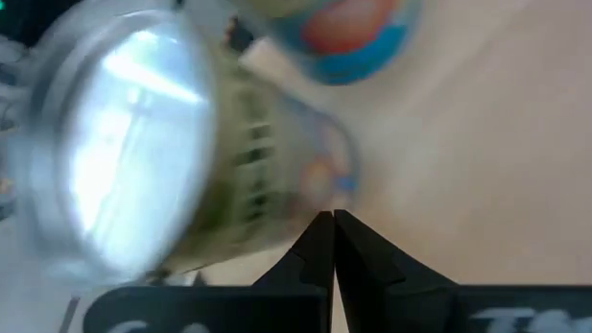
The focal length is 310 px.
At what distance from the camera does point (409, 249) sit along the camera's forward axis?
0.133 m

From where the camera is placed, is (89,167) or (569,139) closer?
(89,167)

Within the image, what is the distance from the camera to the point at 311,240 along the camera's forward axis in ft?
0.262

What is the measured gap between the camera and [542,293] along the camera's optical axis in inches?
1.34

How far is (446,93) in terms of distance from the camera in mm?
131

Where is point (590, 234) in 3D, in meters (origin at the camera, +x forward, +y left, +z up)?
(0.106, -0.104, -0.024)

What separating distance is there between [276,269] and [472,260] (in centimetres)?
9.5

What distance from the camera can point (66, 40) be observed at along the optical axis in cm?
8.1

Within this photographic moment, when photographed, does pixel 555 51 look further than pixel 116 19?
Yes

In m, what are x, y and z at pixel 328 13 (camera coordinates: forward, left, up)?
(0.098, -0.010, 0.048)

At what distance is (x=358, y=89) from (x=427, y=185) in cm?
5.5

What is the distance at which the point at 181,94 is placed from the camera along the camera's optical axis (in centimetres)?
7.2

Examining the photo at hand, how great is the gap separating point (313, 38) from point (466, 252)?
10.2cm

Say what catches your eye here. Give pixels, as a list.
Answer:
- green-labelled can [156,177]

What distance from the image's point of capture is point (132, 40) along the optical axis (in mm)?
77

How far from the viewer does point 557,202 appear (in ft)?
0.364

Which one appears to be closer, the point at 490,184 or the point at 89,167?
the point at 89,167

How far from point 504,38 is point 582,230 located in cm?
7.8
